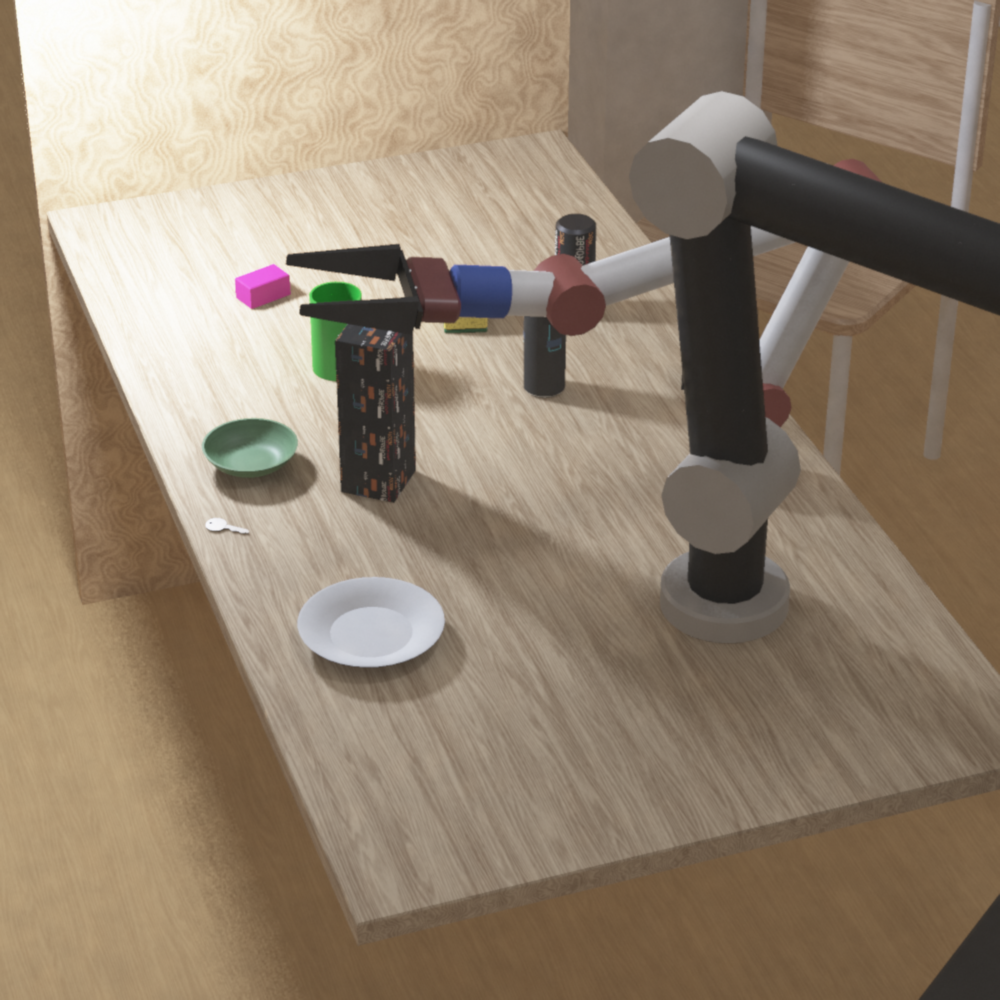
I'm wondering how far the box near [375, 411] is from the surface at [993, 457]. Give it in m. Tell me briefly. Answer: Somewhere around 1.69 m.
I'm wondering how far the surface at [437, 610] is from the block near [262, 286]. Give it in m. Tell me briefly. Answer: Somewhere around 0.73 m.
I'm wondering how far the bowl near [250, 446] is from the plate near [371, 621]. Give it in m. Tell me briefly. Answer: Somewhere around 0.38 m.
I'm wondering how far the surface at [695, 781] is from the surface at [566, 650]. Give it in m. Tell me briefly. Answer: Somewhere around 0.25 m.
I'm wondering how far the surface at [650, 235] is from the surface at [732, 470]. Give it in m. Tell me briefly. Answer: Somewhere around 1.38 m.
